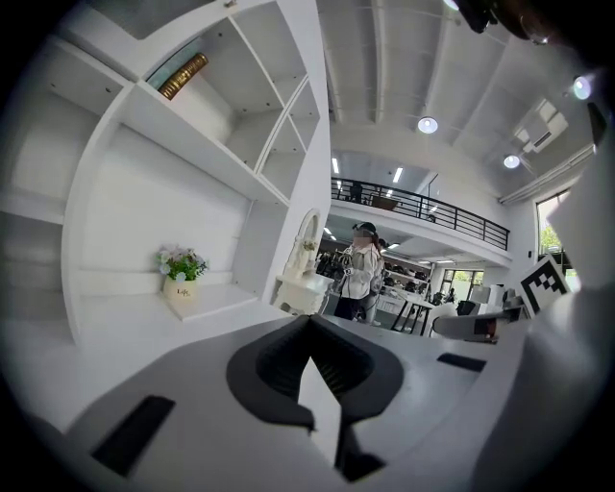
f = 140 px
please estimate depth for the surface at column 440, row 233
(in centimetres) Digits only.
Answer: 338.4
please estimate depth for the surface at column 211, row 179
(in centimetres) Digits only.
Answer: 50.7
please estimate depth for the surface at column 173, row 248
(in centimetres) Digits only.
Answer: 43.1
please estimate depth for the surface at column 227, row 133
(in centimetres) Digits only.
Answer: 48.3
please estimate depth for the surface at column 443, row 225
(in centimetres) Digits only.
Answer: 345.5
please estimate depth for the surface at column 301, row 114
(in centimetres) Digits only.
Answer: 71.9
